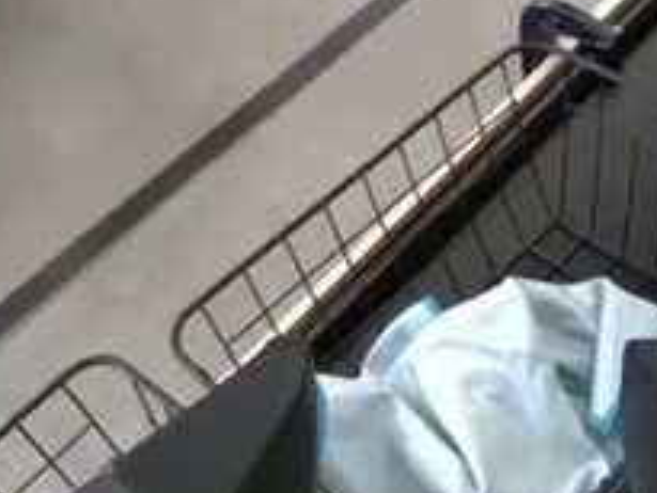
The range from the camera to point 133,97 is 2.26 meters.
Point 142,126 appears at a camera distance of 2.19 meters.
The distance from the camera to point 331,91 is 2.13 meters.
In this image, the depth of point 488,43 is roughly 2.13 meters.
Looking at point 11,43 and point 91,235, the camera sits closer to point 91,235.
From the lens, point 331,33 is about 2.26 meters away.
